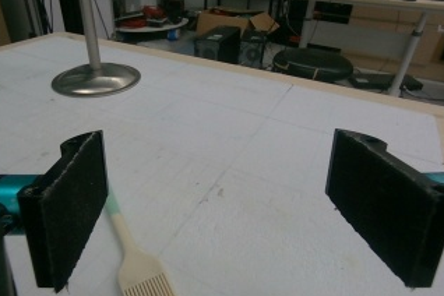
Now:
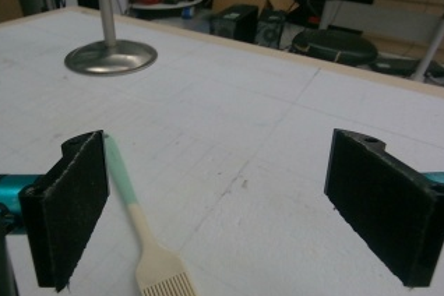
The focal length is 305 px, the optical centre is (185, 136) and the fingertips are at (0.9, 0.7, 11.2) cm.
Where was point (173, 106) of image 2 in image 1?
[155, 124]
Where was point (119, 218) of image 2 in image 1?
[103, 227]
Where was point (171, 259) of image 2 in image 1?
[151, 261]
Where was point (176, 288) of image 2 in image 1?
[155, 288]
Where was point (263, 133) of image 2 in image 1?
[238, 145]
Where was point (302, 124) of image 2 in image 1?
[275, 136]
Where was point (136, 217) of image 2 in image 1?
[118, 226]
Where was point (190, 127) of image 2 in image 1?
[171, 142]
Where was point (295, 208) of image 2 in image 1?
[267, 212]
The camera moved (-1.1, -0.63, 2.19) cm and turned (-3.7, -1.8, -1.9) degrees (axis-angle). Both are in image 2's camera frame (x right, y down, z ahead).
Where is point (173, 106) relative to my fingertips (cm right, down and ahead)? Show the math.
In image 1: (155, 124)
Lens distortion: small
With the camera's turn undone = (155, 124) rotated by (3.7, 1.8, 1.9) degrees = (165, 103)
Disparity in x = 165 - 173 = -8 px, too small to triangulate
Depth by eye ~ 37.0 cm
Right of the camera = (x - centre x) * depth / focal length = (173 - 185) * 37.0 / 305 = -1.5 cm
Down from the camera = (y - centre y) * depth / focal length = (106 - 136) * 37.0 / 305 = -3.6 cm
From the fingertips = (right, down, depth) - fingertips = (-1.5, -3.6, 37.0) - (0.9, 0.7, 11.2) = (-2.4, -4.3, 25.8) cm
Would closing now pinch that exact spot? no
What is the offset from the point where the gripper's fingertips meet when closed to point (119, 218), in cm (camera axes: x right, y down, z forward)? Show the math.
In image 1: (103, 227)
Lens distortion: small
With the camera's turn undone = (103, 227) rotated by (3.7, 1.8, 1.9) degrees = (112, 203)
Disparity in y = 203 - 218 = -15 px
Pixels from centre = 203 - 136 = 67 px
Depth = (focal length * move down - pixels from centre * move ahead) / disparity = (305 * (-0.63) - 67 * 2.19) / (-15) = (-192.15 - 146.73) / (-15) = -338.88 / (-15) = 22.6 cm
Right of the camera = (x - centre x) * depth / focal length = (119 - 185) * 22.6 / 305 = -4.9 cm
Down from the camera = (y - centre y) * depth / focal length = (218 - 136) * 22.6 / 305 = 6.1 cm
From the fingertips = (right, down, depth) - fingertips = (-4.9, 6.1, 22.6) - (0.9, 0.7, 11.2) = (-5.8, 5.4, 11.4) cm
Would closing now pinch that exact spot? no
